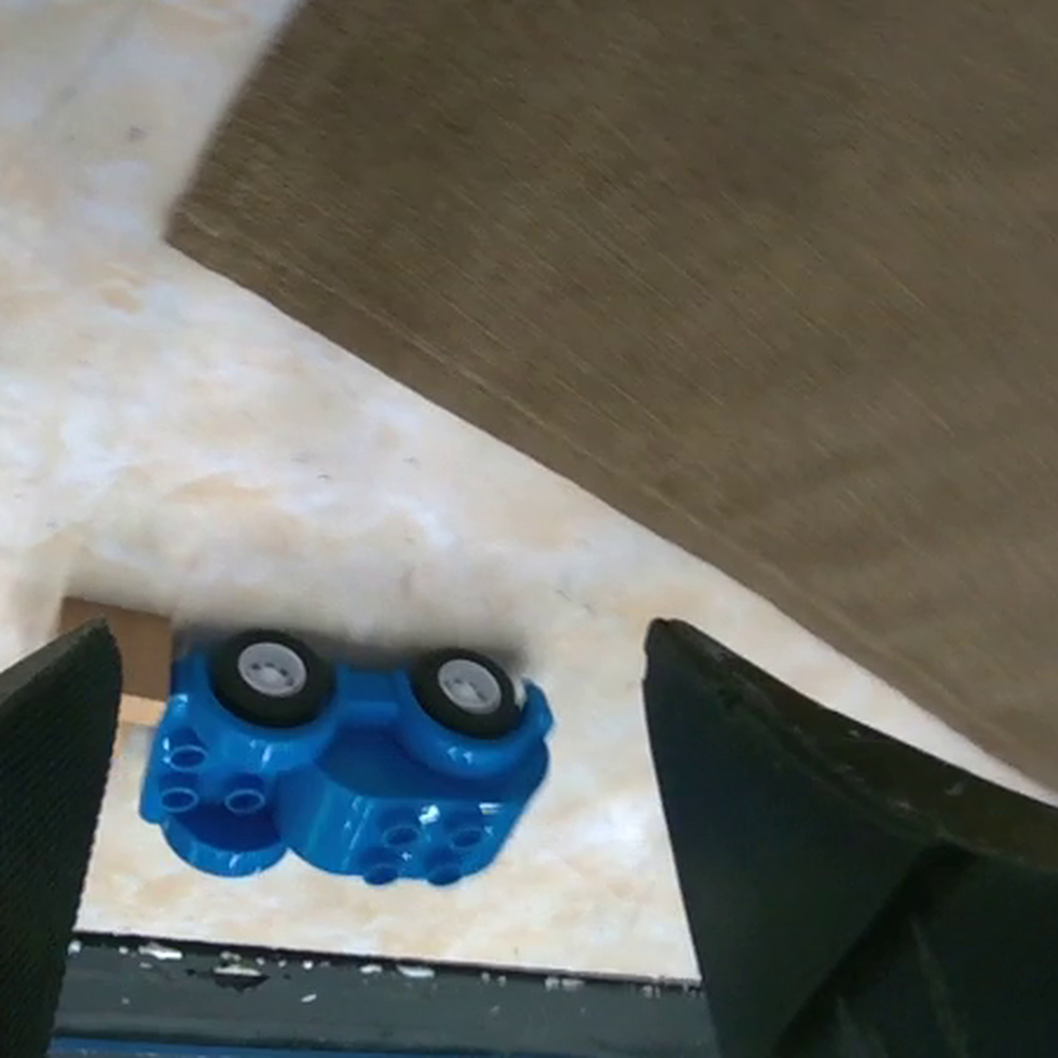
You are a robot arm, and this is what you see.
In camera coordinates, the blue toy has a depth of 23 centimeters.
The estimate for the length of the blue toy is 9 centimeters.
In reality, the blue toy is 5 centimeters wide.
